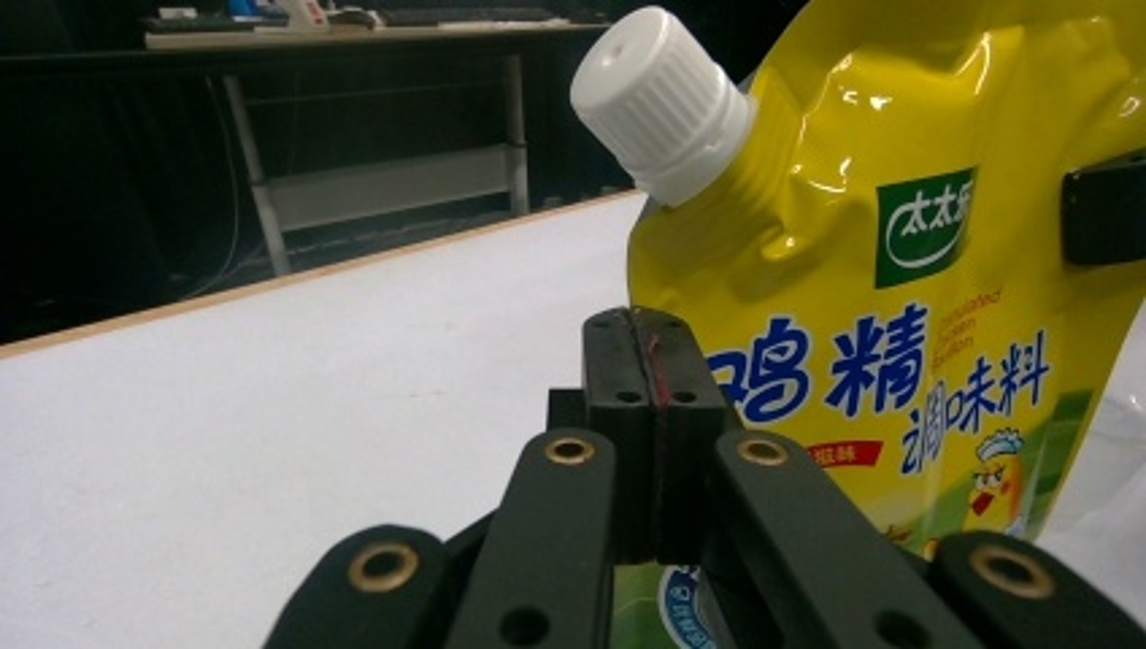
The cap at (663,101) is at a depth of 9.2 cm.
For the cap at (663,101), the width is 2.1 cm.
